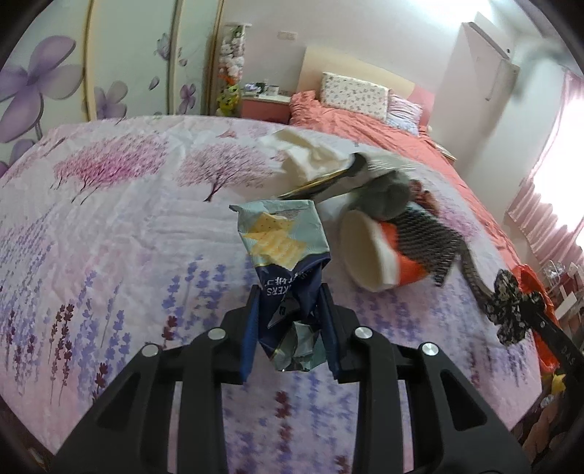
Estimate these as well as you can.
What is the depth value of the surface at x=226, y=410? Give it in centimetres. Around 10.3 cm.
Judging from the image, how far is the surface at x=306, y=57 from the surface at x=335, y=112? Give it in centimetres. It's about 68.1 cm.
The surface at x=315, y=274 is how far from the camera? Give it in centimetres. The camera is 11.3 cm from the surface at x=315, y=274.
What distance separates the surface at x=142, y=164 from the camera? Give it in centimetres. It's roughly 25.0 cm from the lens.
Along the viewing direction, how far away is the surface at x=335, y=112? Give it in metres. Depth: 1.603 m.
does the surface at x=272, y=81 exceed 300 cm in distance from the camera no
